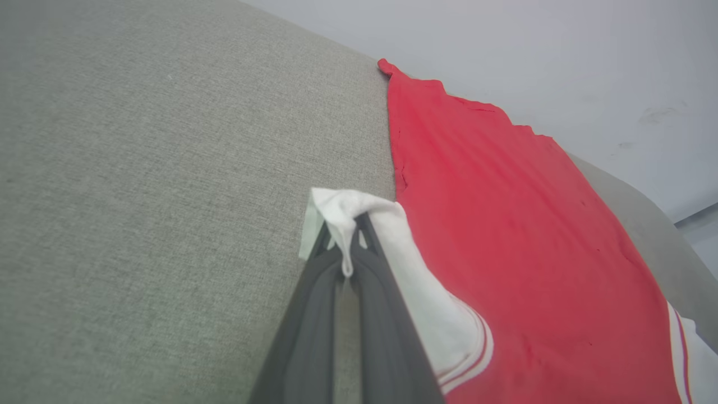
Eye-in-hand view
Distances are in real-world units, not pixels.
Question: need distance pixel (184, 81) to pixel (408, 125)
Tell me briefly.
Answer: Roughly 216 mm.

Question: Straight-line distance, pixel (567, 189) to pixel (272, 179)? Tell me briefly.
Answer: Estimated: 376 mm.

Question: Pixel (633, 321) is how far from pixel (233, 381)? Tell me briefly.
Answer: Somewhere around 351 mm.

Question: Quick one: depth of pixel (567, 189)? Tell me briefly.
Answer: I'd estimate 357 mm.

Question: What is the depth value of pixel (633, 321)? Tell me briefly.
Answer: Around 251 mm.

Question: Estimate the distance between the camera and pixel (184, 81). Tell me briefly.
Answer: Looks like 224 mm.

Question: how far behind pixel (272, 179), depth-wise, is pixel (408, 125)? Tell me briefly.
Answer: 106 mm farther.

